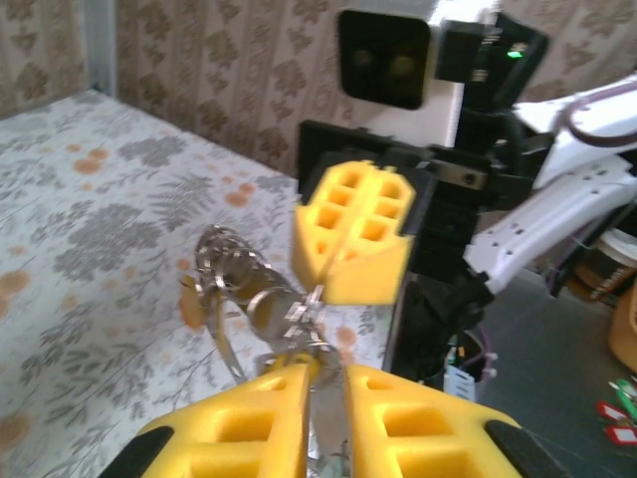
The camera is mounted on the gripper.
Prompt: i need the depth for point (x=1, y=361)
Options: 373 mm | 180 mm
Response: 373 mm

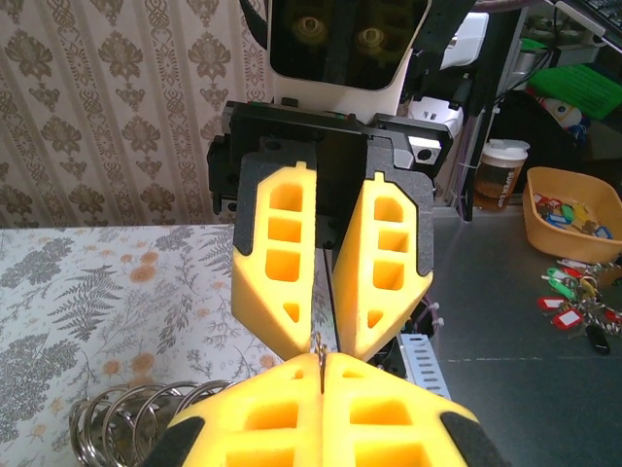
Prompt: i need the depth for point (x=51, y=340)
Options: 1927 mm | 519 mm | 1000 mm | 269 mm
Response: 519 mm

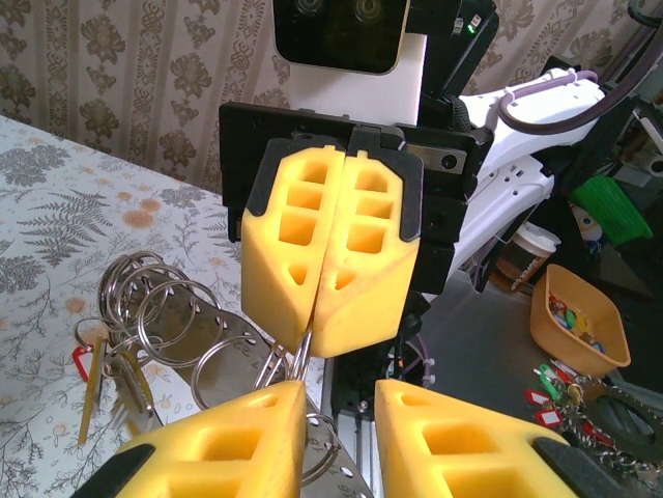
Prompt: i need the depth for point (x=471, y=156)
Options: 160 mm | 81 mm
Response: 160 mm

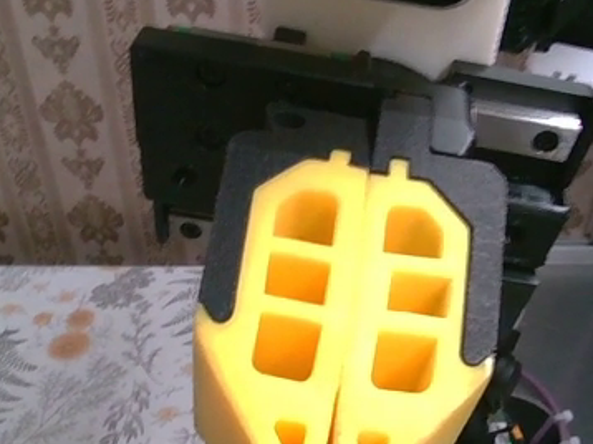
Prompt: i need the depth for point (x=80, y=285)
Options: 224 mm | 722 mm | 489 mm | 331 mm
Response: 722 mm

